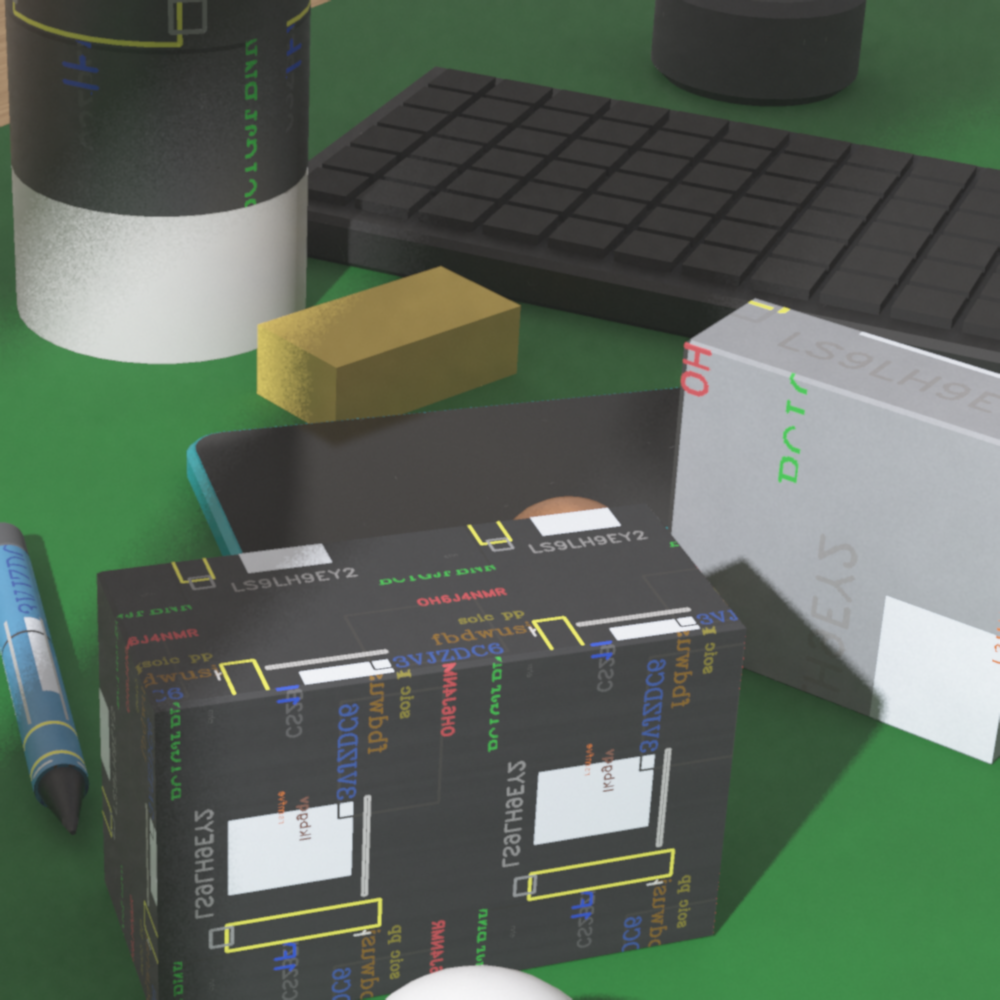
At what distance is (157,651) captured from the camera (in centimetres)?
43.2

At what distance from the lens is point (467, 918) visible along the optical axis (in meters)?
0.459

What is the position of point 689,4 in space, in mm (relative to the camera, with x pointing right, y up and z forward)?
(61, 159, 856)

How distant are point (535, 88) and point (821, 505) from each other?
1.042 ft

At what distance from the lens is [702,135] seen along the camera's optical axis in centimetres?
79.1

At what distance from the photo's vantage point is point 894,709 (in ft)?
1.777

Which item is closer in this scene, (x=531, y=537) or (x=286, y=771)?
(x=286, y=771)

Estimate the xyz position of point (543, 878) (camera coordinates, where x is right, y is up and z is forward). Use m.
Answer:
(0.007, -0.065, 0.460)

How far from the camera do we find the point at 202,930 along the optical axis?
0.441 metres

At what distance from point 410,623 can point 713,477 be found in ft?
0.396

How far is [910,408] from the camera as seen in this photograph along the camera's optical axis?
0.515 metres

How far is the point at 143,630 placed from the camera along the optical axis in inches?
17.22

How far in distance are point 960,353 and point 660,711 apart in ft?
0.829

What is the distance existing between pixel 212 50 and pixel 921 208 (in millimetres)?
218

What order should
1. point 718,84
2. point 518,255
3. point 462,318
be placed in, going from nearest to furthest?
point 462,318
point 518,255
point 718,84

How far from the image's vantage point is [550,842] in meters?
0.457

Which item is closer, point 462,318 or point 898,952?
point 898,952
